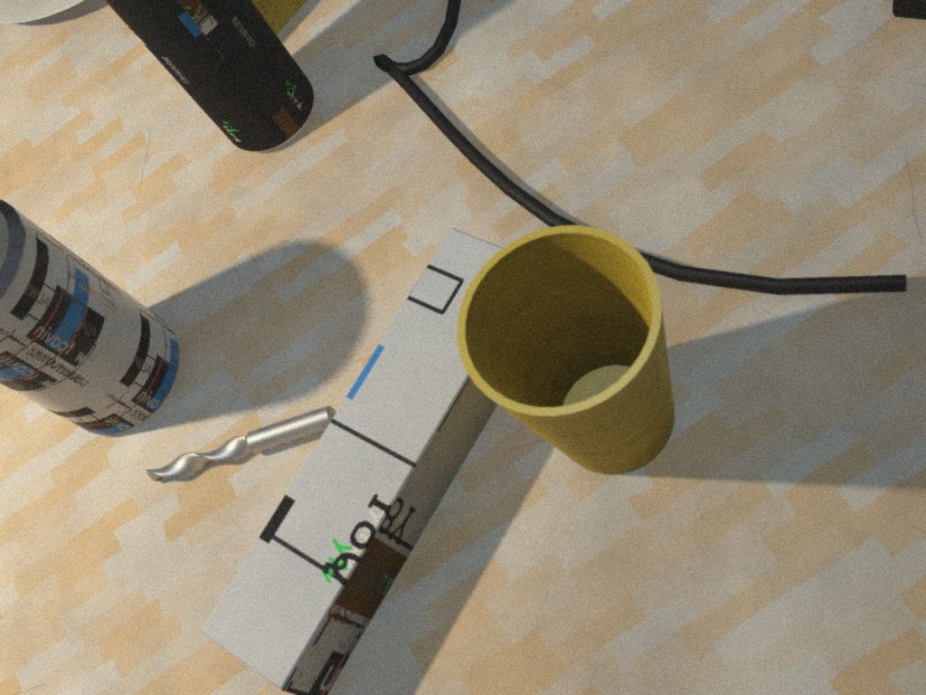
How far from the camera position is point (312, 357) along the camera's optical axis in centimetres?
50.8

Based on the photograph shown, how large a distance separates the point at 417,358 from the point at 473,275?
0.140 ft

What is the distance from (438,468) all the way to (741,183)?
18.2 centimetres

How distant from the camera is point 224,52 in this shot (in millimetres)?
503

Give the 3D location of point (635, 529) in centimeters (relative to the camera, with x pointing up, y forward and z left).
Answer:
(-7.2, 42.4, -6.8)

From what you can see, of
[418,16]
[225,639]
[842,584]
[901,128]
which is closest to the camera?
[842,584]

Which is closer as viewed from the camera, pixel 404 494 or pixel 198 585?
pixel 404 494

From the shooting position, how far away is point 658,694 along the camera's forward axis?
0.397m

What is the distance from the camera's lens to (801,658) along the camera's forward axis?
1.266 feet

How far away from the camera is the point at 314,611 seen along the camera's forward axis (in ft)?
1.357

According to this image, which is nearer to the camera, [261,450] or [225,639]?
[225,639]

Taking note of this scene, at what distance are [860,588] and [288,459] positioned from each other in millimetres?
247

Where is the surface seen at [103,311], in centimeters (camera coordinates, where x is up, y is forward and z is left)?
(1.6, 47.5, 15.9)

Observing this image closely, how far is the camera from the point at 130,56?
2.093ft

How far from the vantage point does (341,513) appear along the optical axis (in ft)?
1.401

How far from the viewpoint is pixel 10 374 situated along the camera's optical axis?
45.6cm

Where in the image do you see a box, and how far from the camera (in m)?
(362, 491), 0.428 m

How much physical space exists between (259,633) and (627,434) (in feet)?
0.531
